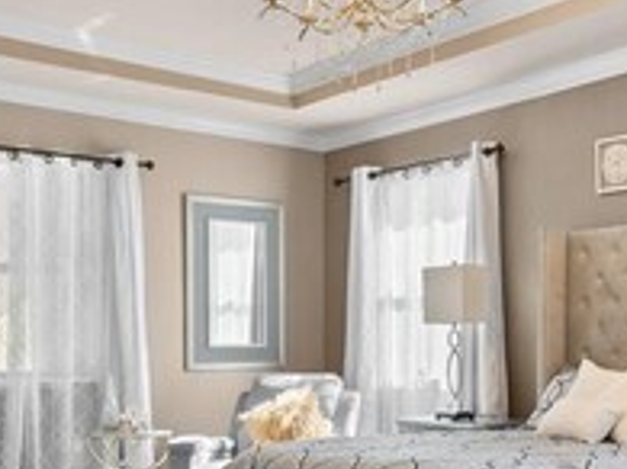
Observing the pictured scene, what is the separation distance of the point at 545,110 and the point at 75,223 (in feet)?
9.24

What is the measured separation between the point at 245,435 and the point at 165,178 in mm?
1914

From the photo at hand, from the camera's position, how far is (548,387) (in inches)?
207

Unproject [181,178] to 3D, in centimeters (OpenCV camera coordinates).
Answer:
(-79, -34, 725)

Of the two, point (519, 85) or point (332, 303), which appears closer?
point (519, 85)

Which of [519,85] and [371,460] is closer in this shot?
[371,460]

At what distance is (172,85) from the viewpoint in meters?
6.60

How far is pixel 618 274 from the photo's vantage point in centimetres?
524

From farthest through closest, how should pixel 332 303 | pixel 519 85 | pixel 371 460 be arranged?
1. pixel 332 303
2. pixel 519 85
3. pixel 371 460

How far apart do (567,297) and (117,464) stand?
9.43 ft

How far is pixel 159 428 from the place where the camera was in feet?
23.1

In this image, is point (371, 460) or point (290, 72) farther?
point (290, 72)

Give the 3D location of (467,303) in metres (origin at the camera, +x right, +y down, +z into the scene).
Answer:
(0.81, 0.36, 5.67)

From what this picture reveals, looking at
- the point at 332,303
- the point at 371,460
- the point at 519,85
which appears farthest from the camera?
the point at 332,303

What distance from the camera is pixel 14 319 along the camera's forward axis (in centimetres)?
657

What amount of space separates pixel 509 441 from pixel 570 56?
2233 millimetres

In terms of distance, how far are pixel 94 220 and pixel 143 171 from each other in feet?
1.51

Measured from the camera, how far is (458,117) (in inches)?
261

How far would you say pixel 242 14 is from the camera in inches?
225

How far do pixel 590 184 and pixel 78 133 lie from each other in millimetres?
3094

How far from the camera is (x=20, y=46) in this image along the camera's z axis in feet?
20.0

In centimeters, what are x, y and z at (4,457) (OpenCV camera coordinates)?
(-169, 127, 646)

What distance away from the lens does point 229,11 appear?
568cm
